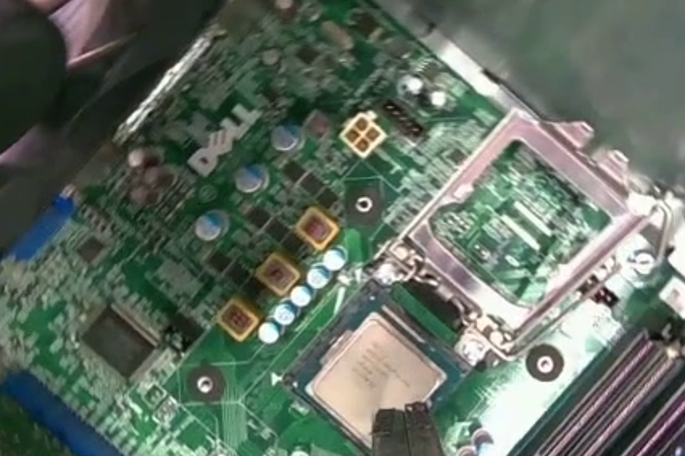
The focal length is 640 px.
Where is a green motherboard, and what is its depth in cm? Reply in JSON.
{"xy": [202, 313], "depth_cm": 20.0}
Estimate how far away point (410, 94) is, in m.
0.198
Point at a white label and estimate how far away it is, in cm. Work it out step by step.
Pixel: (242, 120)
Endpoints: (195, 171), (248, 110)
Size in pixels = sqrt((248 - 195)^2 + (171 - 110)^2) = 81 px
Physical size: about 2.5 cm
Distance = focal length * physical size / size in pixels = 640 * 2.5 / 81 = 19.8 cm
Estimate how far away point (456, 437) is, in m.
0.199
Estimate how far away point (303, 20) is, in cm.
20.0
